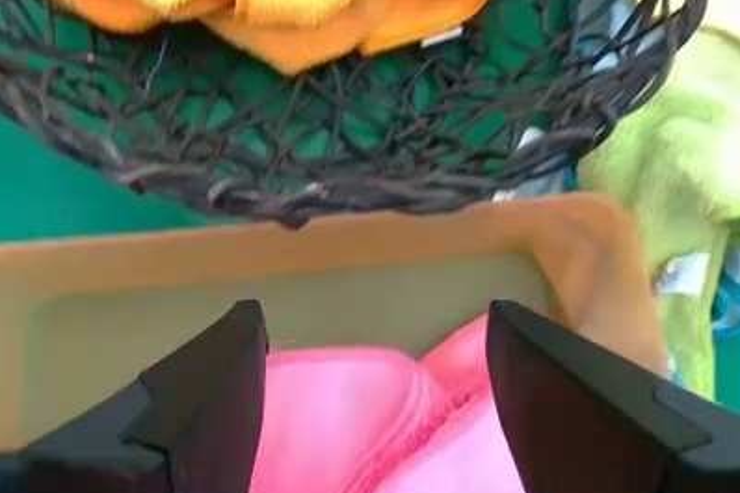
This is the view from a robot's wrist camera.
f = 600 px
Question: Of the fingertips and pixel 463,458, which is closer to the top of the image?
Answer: The fingertips.

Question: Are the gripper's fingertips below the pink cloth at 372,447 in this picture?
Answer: No.

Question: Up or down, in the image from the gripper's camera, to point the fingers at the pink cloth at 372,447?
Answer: Down.

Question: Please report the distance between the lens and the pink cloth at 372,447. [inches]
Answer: Approximately 10.0 in.

